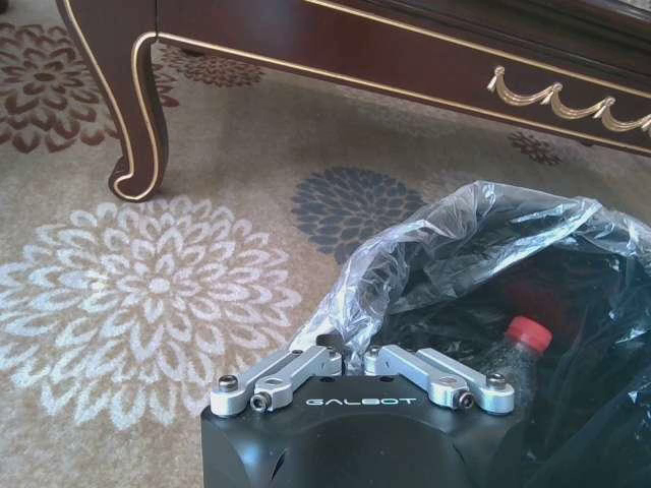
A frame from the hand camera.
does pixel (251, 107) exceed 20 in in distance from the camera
yes
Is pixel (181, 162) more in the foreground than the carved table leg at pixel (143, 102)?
no
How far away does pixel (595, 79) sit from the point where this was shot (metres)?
It's about 0.652 m away.
